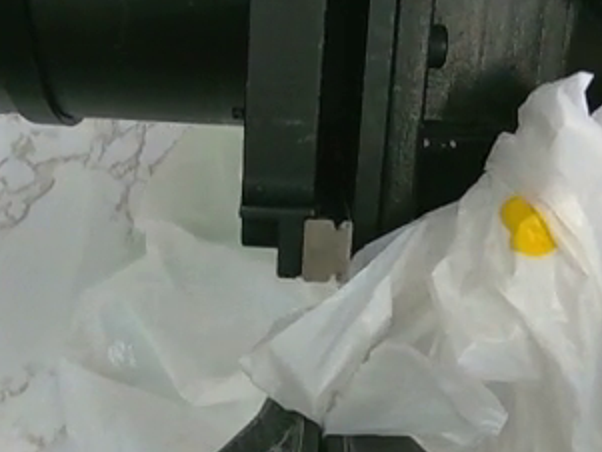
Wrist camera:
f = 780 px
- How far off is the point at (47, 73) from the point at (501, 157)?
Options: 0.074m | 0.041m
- 0.074m
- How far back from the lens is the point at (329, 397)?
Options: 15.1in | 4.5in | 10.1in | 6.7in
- 4.5in
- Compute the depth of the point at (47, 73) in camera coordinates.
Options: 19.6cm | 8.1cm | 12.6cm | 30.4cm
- 12.6cm
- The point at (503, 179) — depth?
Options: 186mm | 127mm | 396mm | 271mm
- 127mm
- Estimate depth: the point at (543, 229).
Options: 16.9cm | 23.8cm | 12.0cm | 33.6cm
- 12.0cm
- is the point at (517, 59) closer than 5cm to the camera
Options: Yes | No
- No
